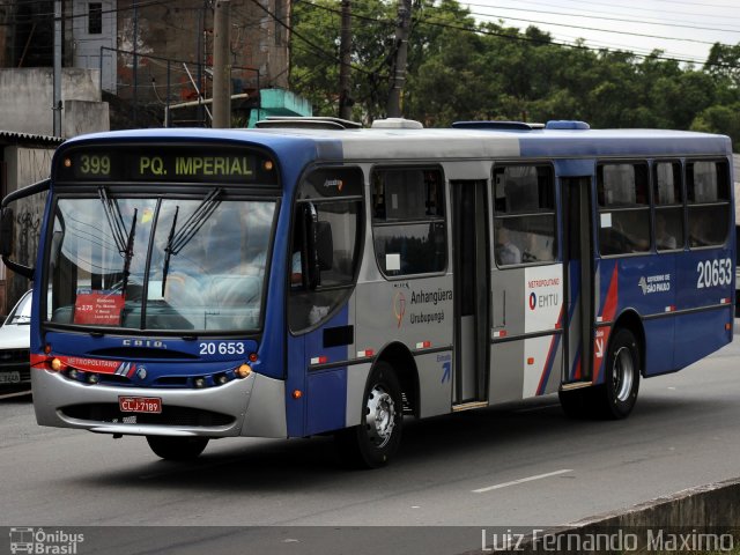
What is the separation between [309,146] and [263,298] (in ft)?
4.24

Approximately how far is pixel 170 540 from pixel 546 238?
6.58m

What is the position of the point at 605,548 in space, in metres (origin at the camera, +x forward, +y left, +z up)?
(7.56, -1.14, -1.31)

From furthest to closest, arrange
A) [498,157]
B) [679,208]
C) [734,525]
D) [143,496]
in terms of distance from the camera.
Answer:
[679,208] → [498,157] → [143,496] → [734,525]

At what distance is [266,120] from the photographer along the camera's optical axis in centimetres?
1388

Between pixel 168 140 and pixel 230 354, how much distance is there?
5.72 feet

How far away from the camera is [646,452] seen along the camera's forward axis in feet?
45.8

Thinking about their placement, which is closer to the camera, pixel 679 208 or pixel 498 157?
pixel 498 157

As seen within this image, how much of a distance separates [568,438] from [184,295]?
4.94m

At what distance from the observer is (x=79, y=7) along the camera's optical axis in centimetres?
5084

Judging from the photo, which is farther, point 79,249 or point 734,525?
point 79,249

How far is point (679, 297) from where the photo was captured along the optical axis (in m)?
17.4

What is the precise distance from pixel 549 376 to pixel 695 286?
335 centimetres

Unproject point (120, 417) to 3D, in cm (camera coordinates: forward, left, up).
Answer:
(1166, 186, -105)

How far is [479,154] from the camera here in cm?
1412

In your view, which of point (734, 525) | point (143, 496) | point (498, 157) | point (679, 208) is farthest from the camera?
point (679, 208)

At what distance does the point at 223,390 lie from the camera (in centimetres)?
1131

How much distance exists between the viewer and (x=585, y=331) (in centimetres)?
1573

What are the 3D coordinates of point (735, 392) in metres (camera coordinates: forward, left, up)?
(19.33, -4.53, -1.42)

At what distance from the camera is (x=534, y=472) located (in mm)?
12688

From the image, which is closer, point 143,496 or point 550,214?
point 143,496

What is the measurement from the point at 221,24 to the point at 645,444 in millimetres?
10534

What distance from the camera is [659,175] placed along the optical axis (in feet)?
56.2
